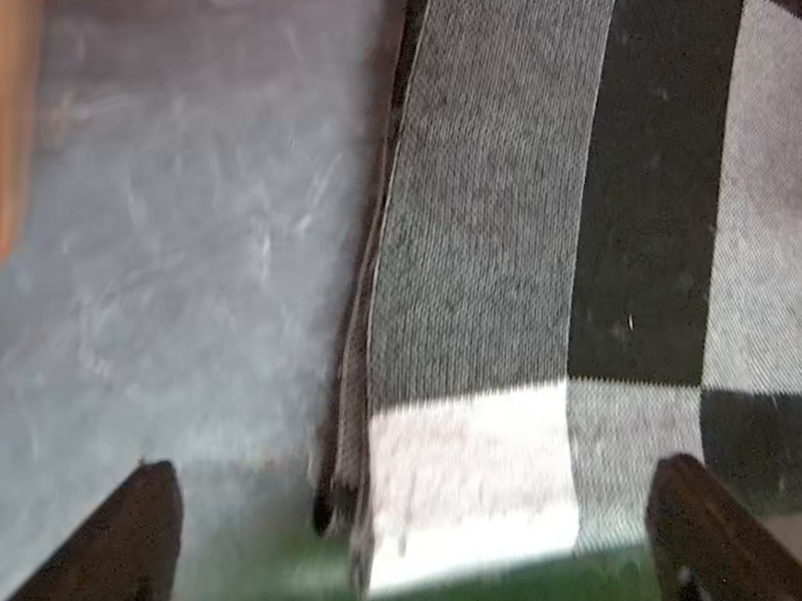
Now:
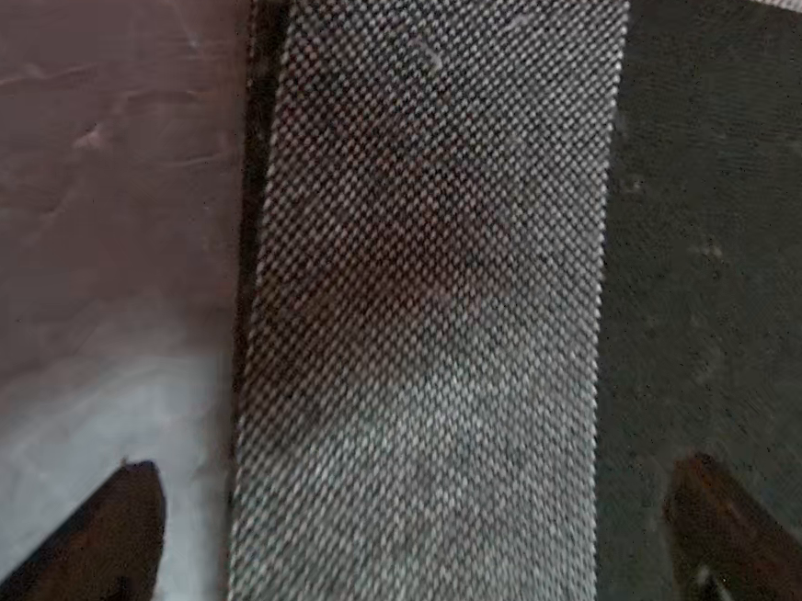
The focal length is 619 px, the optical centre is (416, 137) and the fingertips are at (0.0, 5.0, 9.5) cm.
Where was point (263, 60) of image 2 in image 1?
out of view
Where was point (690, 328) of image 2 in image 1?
[644, 135]
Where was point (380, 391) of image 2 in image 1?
[475, 103]
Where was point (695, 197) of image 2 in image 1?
[656, 59]
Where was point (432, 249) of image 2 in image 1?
[512, 35]
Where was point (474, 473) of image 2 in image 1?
[516, 172]
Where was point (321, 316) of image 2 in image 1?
[452, 48]
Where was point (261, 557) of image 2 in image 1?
[408, 164]
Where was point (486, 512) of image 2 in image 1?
[520, 197]
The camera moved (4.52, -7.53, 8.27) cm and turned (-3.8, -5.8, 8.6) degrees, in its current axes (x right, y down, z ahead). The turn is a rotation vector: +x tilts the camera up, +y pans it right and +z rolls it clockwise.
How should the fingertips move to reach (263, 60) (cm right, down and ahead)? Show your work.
Match in image 1: out of view, so can't triangulate
Depth ≈ 11.8 cm
Right of the camera = (x - centre x) × depth / focal length = (263 - 416) × 11.8 / 619 = -2.9 cm
Down from the camera = (y - centre y) × depth / focal length = (60 - 137) × 11.8 / 619 = -1.5 cm
From the fingertips = (right, down, depth) - fingertips = (-2.9, -1.5, 11.8) - (0.0, 5.0, 9.5) = (-2.9, -6.5, 2.3) cm
Between the fingers? no
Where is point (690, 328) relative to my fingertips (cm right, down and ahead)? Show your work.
Match in image 1: (644, 135)
Lens distortion: small
Corrected for the turn = (644, 135) rotated by (3.8, 5.8, -8.6) degrees = (713, 52)
Shift in y = 52 - 328 = -276 px
Pixels from centre = 52 - 137 = -85 px
Depth = (focal length × move down - pixels from centre × move ahead) / shift = (619 × (-7.53) - (-85) × 8.27) / (-276) = (-4661.07 - (-702.95)) / (-276) = -3958.12 / (-276) = 14.3 cm
Right of the camera ≈ 6.3 cm
Down from the camera ≈ 4.1 cm
From the fingertips = (right, down, depth) - fingertips = (6.3, 4.1, 14.3) - (0.0, 5.0, 9.5) = (6.3, -0.9, 4.8) cm
Between the fingers? no
